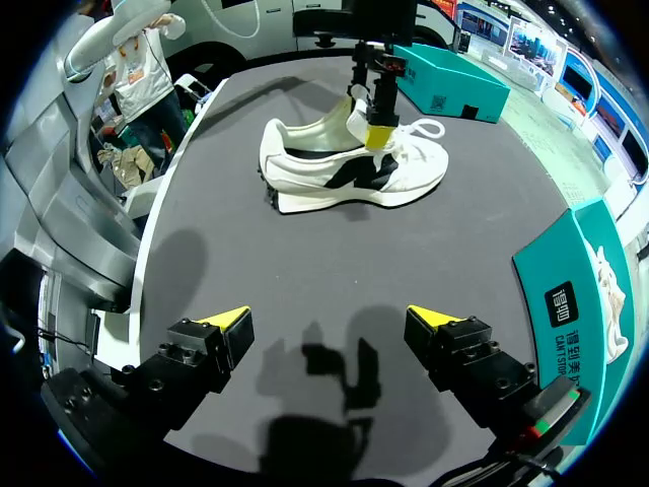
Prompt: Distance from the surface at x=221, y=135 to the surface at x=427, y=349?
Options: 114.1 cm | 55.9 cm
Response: 55.9 cm

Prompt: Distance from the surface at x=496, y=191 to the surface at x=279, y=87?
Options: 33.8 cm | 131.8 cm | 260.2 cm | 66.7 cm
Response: 66.7 cm

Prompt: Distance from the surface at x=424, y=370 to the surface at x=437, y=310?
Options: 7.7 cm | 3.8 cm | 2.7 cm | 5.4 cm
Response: 7.7 cm

